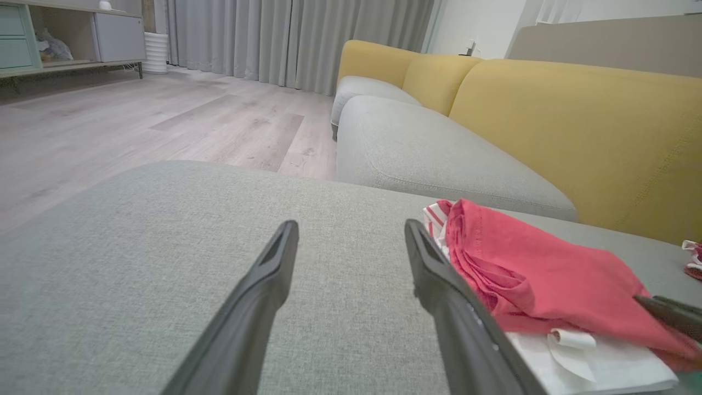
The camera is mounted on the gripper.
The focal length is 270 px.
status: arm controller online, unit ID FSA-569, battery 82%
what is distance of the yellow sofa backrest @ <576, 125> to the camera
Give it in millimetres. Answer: That's 730 millimetres.
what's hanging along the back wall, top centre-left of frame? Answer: Grey curtains
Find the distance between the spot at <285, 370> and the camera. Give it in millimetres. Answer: Approximately 150 millimetres.
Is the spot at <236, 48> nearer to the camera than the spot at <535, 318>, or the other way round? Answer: the spot at <535, 318>
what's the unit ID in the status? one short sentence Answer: The unit ID is FSA-569.
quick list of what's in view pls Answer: Sofa, folded red and white cloth, curtains, cabinet, wood floor, gripper fingers
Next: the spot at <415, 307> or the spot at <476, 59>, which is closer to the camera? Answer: I'd say the spot at <415, 307>.
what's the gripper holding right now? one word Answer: Nothing
